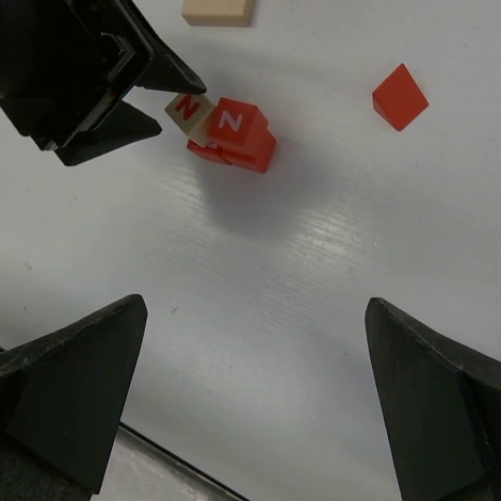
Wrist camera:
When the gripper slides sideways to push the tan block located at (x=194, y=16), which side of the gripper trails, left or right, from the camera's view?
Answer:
Right.
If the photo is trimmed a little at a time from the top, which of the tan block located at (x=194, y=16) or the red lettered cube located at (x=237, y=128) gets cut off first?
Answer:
The tan block.
